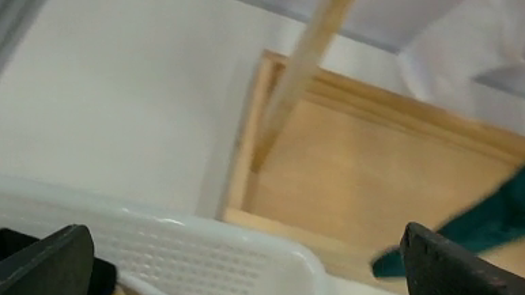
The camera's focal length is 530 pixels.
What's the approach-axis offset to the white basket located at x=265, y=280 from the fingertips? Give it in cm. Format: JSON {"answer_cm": 14.6}
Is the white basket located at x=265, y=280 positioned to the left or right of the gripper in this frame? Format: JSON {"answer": "right"}
